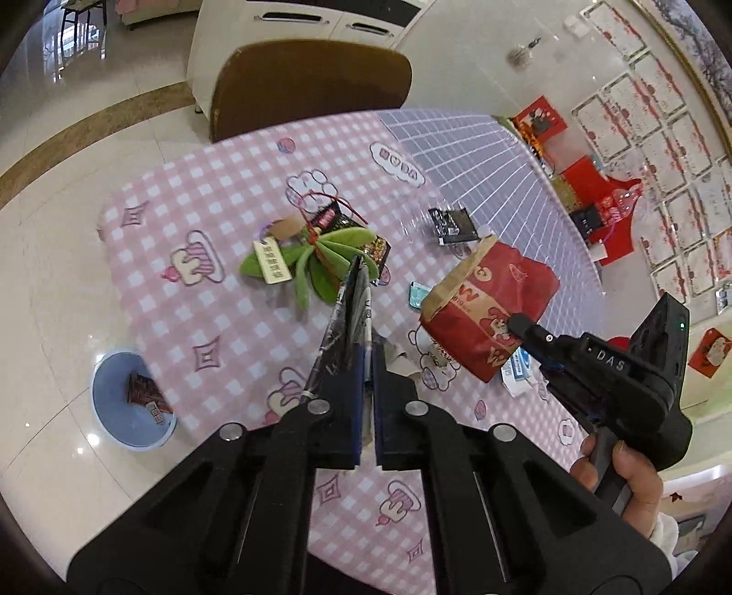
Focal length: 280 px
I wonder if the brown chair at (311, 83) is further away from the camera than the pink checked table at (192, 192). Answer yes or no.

Yes.

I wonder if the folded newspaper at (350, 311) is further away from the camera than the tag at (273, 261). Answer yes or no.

No.

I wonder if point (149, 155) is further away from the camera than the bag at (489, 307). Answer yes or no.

Yes.

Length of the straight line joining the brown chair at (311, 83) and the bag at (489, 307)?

Roughly 15.2 inches.

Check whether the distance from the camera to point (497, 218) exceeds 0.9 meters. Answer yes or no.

No.

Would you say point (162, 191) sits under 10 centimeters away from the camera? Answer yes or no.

No.

